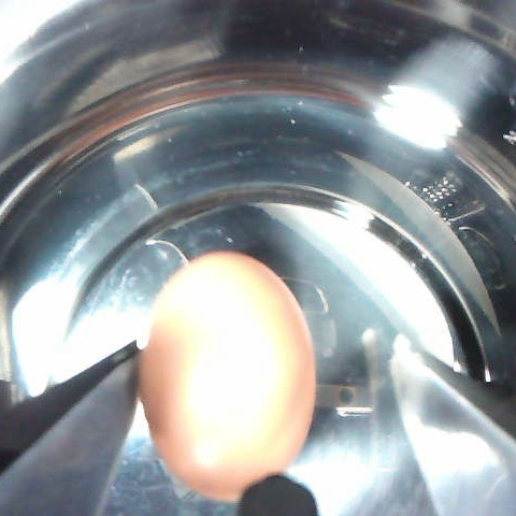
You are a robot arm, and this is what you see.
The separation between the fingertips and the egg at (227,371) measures 0.038 m.
